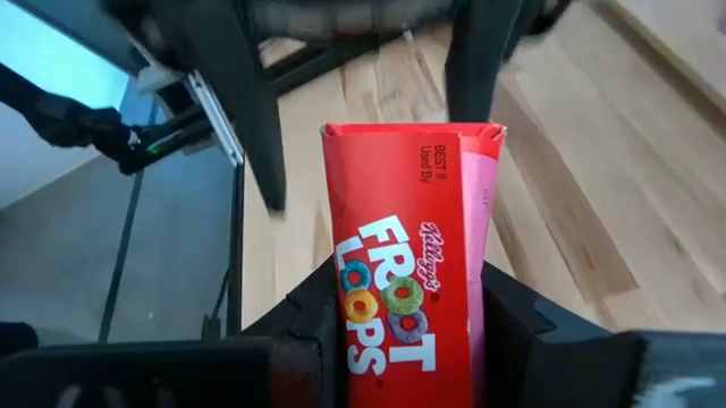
Is the surface at x=517, y=304 in front of the surface at x=121, y=196, as seen from the camera? -> yes
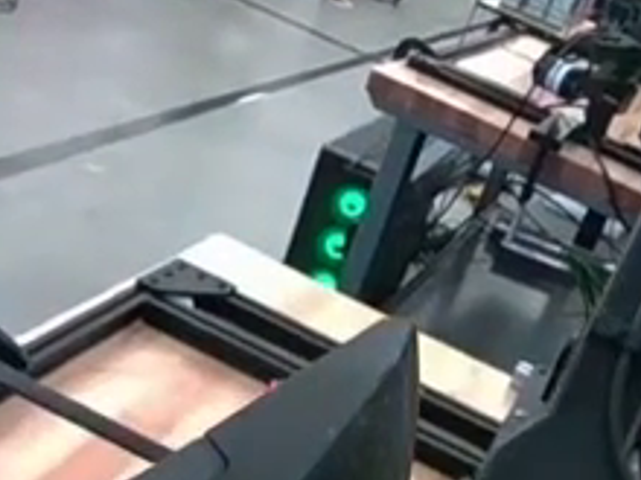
Is the surface at x=549, y=289 in front of the surface at x=607, y=24, as seen from the camera? -> no
